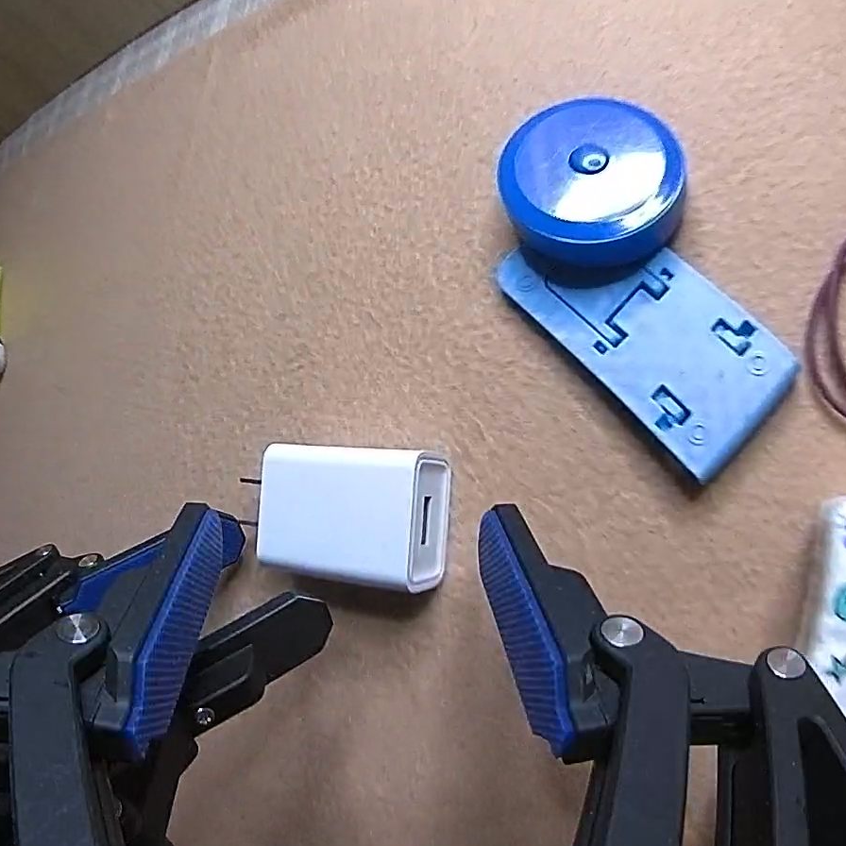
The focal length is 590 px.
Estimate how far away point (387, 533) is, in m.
0.134
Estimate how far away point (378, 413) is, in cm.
16.9
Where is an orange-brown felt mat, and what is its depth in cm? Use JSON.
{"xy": [251, 184], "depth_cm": 22.4}
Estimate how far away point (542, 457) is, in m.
0.139
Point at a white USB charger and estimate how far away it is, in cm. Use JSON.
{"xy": [352, 529], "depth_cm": 13.9}
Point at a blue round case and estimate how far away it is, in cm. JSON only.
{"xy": [593, 194], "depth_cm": 12.8}
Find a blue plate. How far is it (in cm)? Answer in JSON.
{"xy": [657, 363], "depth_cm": 12.1}
